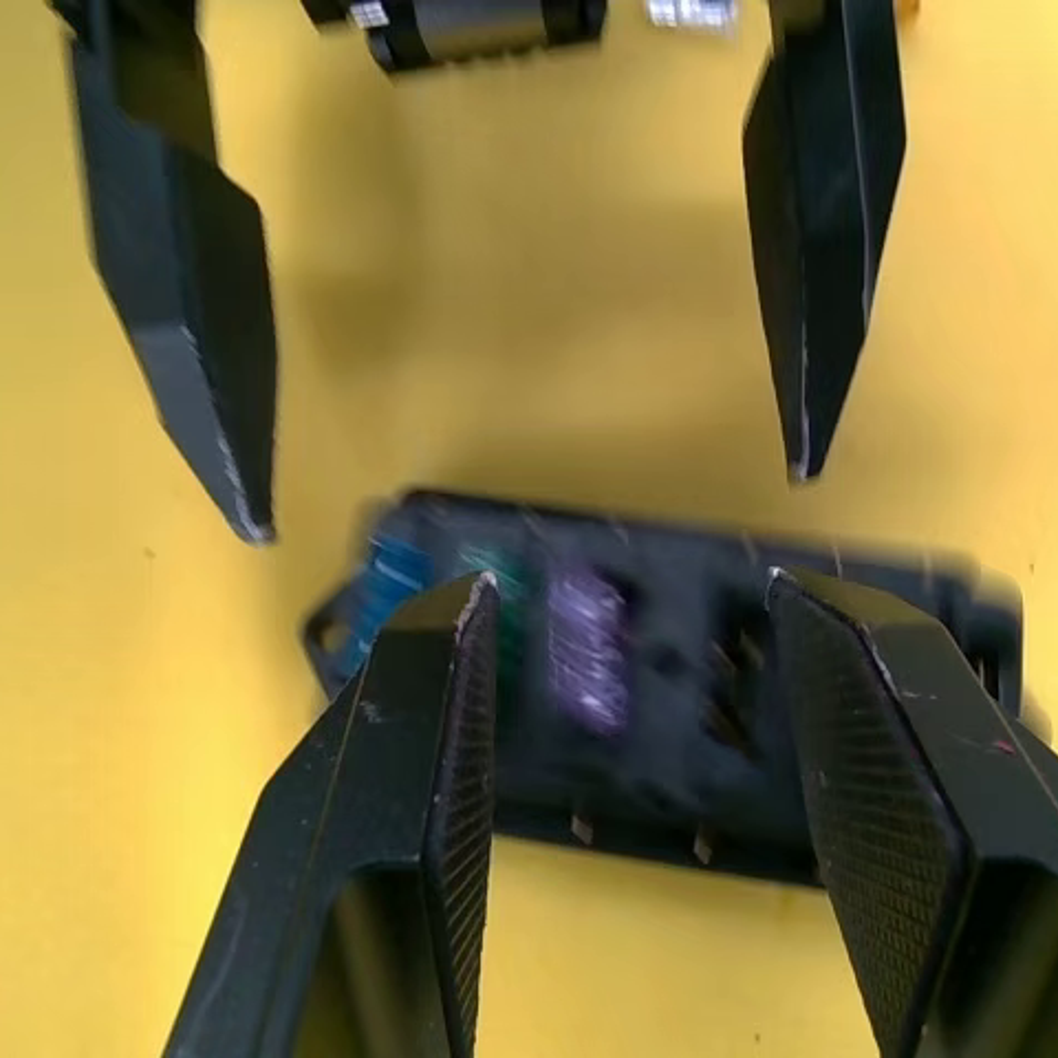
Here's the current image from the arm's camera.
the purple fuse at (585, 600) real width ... 1.0 centimetres.
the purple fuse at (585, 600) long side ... 2.2 centimetres.
